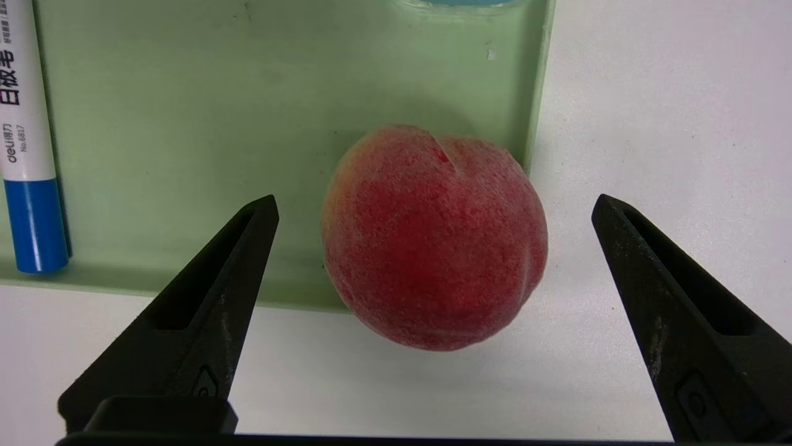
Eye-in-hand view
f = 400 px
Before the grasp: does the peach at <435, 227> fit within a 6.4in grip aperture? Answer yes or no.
Yes.
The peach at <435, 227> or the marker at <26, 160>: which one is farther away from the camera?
The marker.
